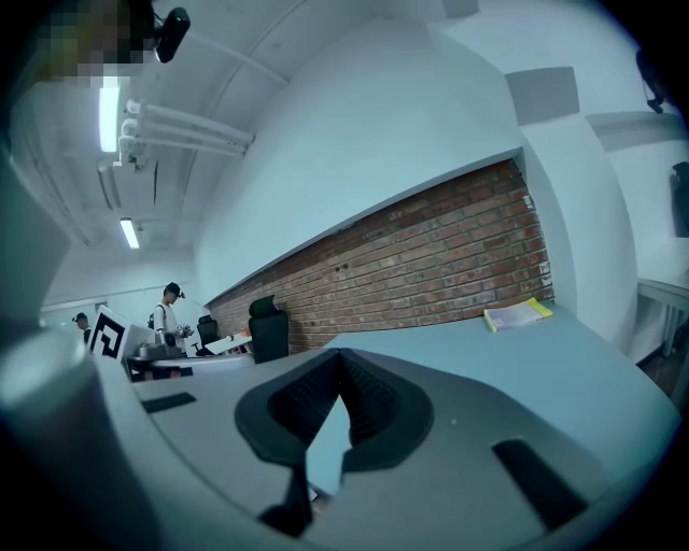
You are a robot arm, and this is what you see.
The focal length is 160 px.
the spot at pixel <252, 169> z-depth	1363 millimeters
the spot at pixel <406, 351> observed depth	617 millimeters
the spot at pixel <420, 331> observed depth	746 millimeters
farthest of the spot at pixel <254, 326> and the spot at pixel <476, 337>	The spot at pixel <254, 326>
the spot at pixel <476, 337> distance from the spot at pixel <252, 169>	2113 millimeters
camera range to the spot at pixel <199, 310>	3309 millimeters
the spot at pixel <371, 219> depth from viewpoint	901 millimeters
